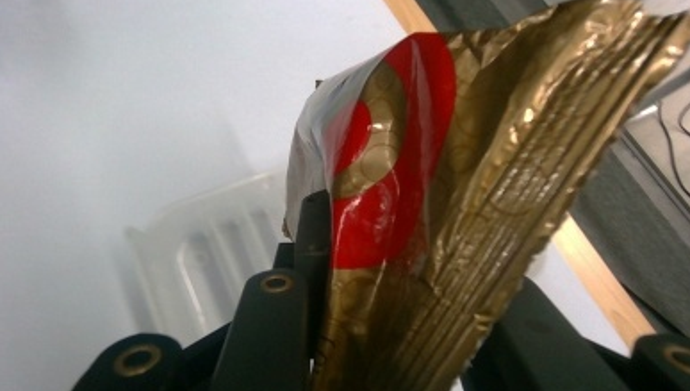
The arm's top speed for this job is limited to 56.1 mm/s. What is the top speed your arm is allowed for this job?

Your arm's top speed is limited to 56.1 mm/s.

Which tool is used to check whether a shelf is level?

A spirit level

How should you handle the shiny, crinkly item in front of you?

Gently, without crushing it

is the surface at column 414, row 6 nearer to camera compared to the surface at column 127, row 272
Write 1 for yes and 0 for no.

0

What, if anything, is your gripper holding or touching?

The gripper appears to be holding a shiny gold packet with red and white markings.

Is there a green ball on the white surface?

No, there isn't

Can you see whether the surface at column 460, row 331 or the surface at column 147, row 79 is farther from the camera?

the surface at column 147, row 79

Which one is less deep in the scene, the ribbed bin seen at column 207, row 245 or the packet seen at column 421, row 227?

the packet

